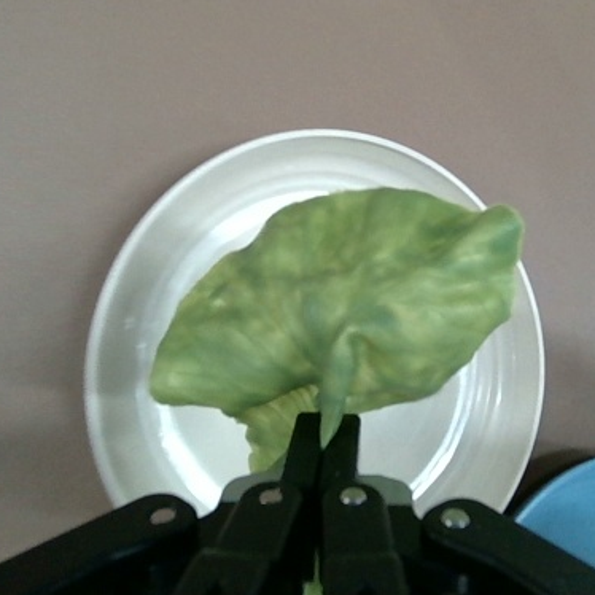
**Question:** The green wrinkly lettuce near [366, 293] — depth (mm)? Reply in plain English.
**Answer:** Maybe 145mm.

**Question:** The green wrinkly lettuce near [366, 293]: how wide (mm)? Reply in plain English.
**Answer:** About 57mm, judging by the image.

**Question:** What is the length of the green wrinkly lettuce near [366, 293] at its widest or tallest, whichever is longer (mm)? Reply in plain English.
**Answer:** I'd put the green wrinkly lettuce near [366, 293] at 104mm.

